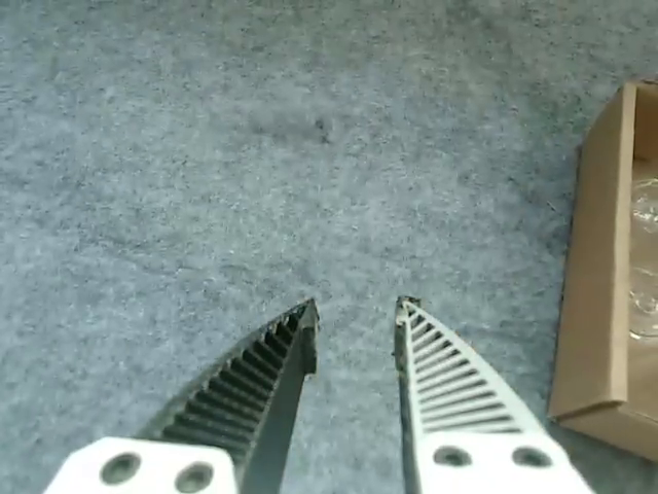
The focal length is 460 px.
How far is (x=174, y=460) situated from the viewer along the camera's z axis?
0.074 metres

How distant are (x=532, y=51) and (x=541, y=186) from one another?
101mm

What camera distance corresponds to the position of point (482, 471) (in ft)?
0.236

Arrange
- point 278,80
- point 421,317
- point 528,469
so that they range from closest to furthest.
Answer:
point 528,469 < point 421,317 < point 278,80

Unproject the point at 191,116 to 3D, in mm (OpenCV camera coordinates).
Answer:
(-70, -66, 240)

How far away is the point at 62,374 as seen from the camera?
17.6cm

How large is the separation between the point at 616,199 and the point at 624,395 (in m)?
0.077

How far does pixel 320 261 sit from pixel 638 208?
0.159 m

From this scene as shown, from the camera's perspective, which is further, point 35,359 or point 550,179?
point 550,179

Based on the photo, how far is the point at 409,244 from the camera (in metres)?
0.211

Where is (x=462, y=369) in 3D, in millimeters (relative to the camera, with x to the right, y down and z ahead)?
(29, 26, 99)

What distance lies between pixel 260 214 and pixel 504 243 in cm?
11.3

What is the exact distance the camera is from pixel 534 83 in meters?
0.266

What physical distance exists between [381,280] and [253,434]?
0.123 meters

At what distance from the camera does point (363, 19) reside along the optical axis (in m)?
0.285

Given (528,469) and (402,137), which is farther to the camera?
(402,137)

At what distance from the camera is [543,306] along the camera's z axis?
0.200 m

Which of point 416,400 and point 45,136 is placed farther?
point 45,136

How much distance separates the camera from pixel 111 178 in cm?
21.9

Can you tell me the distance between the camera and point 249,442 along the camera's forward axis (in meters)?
0.083

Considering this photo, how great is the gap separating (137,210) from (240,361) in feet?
0.438

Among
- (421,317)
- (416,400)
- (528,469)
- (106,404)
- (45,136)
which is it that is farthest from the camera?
(45,136)

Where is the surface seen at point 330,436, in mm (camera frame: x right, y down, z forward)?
(1, 70, 170)
